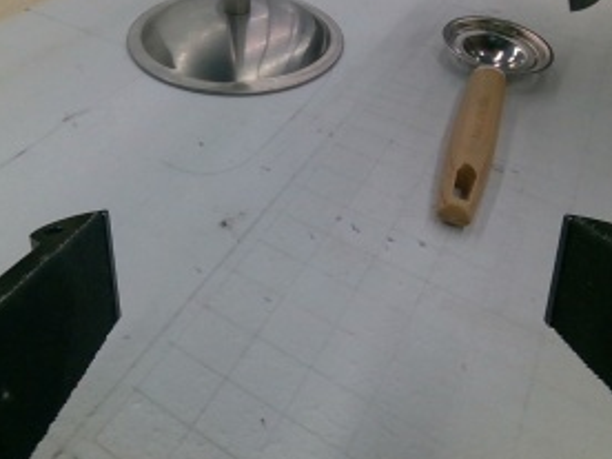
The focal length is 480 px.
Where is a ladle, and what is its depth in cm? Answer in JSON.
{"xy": [491, 43], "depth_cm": 33.7}
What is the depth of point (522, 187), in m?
0.249
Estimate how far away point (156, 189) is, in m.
0.231
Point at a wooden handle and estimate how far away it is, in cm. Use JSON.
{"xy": [475, 134], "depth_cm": 25.2}
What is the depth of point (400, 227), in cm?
22.4
